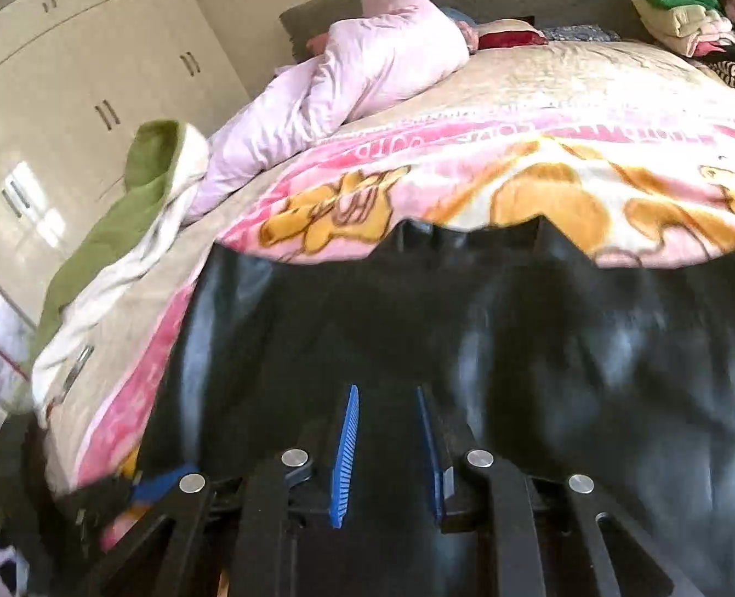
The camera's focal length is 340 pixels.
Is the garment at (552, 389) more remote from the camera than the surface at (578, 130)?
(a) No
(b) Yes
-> (a) No
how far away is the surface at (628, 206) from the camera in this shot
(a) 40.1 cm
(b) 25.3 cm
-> (b) 25.3 cm
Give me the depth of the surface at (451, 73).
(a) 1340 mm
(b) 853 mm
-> (b) 853 mm
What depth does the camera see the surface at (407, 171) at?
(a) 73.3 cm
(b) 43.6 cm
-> (b) 43.6 cm
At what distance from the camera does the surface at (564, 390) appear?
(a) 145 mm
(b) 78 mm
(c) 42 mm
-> (a) 145 mm
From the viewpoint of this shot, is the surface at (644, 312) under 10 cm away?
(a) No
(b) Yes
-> (a) No
